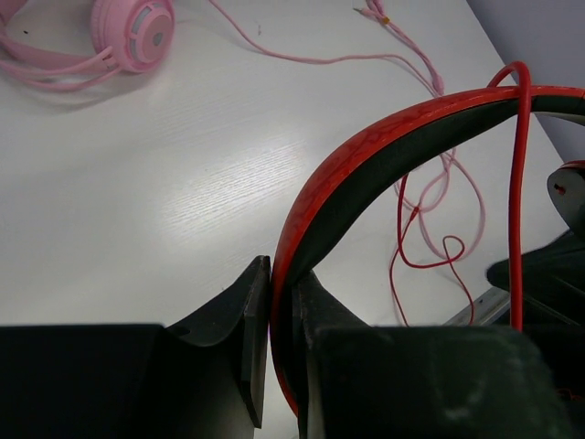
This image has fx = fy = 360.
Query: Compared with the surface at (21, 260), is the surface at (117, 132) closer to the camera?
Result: No.
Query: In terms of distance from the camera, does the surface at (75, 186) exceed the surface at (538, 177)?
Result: No.
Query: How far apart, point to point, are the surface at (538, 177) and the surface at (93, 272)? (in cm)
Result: My estimate is 71.6 centimetres.
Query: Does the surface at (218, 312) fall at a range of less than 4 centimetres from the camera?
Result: No.
